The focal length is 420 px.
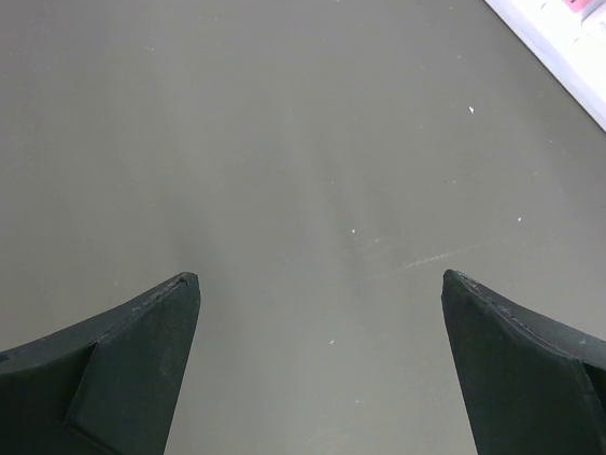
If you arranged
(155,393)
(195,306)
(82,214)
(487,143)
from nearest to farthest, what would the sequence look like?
(155,393)
(195,306)
(82,214)
(487,143)

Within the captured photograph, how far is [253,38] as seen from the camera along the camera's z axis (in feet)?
1.230

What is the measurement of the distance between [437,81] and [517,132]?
0.282 feet

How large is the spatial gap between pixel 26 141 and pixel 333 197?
0.857 feet

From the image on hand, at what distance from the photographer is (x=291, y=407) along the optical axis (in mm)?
337

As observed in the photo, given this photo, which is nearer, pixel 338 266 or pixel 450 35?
pixel 338 266

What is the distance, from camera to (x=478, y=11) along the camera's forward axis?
0.388 m

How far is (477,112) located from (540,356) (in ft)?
1.124

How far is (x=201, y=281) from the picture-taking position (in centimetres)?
34.6

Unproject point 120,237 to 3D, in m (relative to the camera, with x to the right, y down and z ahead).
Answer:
(-0.150, 0.008, 0.348)

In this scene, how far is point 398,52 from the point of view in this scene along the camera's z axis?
14.93 inches

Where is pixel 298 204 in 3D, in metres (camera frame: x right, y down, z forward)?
(-0.003, -0.020, 0.358)

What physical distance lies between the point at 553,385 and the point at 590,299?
35.3cm

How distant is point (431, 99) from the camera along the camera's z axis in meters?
0.375

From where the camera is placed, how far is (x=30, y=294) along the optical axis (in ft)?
1.115

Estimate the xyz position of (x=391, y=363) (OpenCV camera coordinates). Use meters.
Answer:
(0.073, 0.113, 0.344)

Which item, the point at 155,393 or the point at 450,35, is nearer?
the point at 155,393

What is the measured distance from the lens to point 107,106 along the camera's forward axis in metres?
0.362

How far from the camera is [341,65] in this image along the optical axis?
37.5 centimetres

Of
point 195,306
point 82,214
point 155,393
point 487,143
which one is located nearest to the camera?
point 155,393

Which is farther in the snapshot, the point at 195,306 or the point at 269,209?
the point at 269,209

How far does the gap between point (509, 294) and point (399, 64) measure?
22.6 cm

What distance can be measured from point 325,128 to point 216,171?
3.97 inches
